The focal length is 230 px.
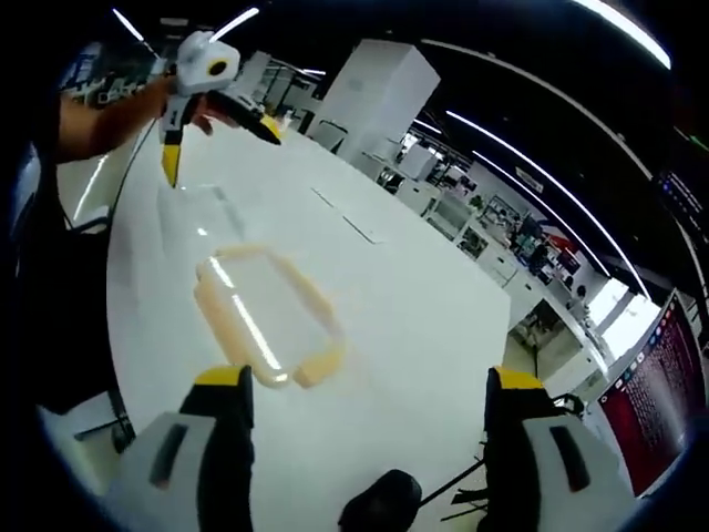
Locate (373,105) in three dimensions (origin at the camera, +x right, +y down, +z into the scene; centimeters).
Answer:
(10.2, -220.4, 259.3)

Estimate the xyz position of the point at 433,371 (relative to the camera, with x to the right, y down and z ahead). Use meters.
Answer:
(0.110, 0.167, 0.344)

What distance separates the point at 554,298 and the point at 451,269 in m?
2.446

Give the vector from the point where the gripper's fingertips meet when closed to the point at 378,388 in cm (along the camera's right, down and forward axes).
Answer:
(0.4, 9.9, 14.7)

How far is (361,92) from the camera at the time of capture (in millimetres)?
2634

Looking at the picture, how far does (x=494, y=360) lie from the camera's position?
18.05 inches

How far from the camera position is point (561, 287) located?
8.852 ft

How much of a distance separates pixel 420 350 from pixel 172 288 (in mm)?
385

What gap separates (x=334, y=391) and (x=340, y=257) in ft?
0.932

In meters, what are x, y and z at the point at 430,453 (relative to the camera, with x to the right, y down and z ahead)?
(0.081, 0.234, 0.219)

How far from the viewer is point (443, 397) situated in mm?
309

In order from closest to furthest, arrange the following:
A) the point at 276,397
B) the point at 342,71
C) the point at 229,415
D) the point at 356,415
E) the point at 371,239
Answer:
the point at 229,415, the point at 276,397, the point at 356,415, the point at 371,239, the point at 342,71

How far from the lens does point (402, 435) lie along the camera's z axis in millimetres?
230

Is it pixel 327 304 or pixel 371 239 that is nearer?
pixel 327 304

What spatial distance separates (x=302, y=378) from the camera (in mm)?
231

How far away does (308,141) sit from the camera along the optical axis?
1.429m

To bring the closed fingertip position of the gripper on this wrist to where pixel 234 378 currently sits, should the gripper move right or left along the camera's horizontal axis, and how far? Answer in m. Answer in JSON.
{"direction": "left", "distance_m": 0.070}

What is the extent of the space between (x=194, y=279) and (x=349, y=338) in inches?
9.13

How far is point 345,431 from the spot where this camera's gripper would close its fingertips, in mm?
148

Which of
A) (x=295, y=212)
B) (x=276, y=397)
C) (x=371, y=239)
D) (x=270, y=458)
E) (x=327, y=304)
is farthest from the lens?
(x=371, y=239)

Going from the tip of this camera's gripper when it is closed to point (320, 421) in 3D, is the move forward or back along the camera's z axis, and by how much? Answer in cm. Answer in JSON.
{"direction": "forward", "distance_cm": 7.7}

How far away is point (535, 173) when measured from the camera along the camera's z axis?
4.387m

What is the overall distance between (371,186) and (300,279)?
0.891m

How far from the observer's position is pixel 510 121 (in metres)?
2.834

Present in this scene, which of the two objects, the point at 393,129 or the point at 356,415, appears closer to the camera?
the point at 356,415

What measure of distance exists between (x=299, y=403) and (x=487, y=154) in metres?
6.455

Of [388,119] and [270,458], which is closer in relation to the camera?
[270,458]
